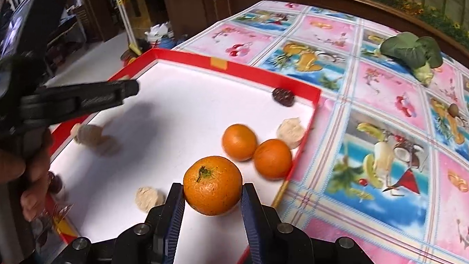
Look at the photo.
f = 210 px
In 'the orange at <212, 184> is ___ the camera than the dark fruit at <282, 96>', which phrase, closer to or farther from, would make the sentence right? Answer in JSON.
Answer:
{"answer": "closer to"}
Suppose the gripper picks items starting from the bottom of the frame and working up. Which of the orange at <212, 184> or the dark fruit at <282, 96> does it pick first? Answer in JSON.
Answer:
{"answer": "the orange"}
